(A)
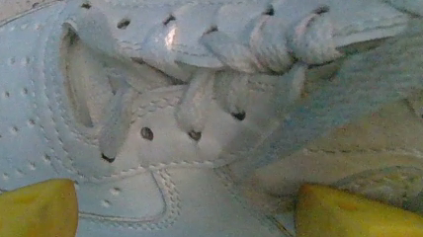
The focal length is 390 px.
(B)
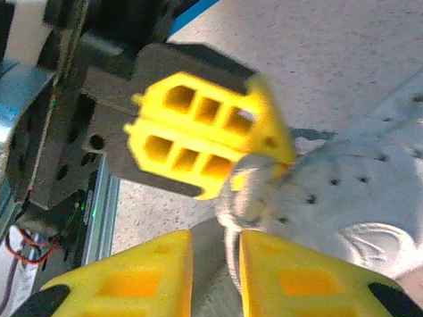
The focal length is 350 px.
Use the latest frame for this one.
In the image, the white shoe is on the right.
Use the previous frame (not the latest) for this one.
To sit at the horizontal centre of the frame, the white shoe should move right.
